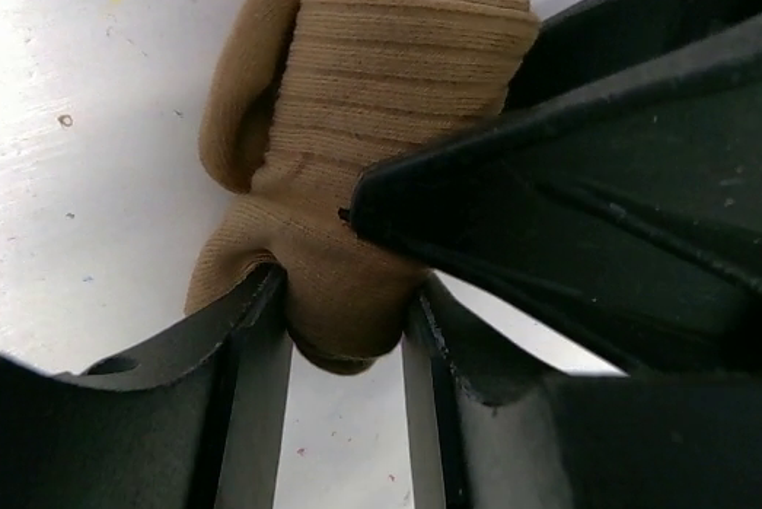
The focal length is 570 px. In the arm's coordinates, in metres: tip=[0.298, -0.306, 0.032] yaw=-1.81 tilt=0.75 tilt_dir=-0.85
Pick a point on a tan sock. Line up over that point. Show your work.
Tan sock: at (372, 45)
Going straight down, the gripper lands at: (349, 262)
Gap right in the image ≈ -0.007 m, ignoring height (the point only appears right of the landing spot because of the viewpoint)
Gap up in the image ≈ 0.055 m
Image right, in the arm's axes = (cos(yaw), sin(yaw)) = (cos(-1.81), sin(-1.81)) = (-0.237, -0.972)
Image up, in the arm's axes = (-sin(yaw), cos(yaw)) = (0.972, -0.237)
Move = gap right × image right + gap up × image up = -0.007 × (-0.237, -0.972) + 0.055 × (0.972, -0.237) = (0.055, -0.006) m
New position = tip + move = (0.298, -0.306) + (0.055, -0.006) = (0.353, -0.312) m
Distance to move = √(0.055² + (-0.006)²) = 0.055 m
Lined up already (within 0.02 m)? 0.055 ≥ 0.02, so no
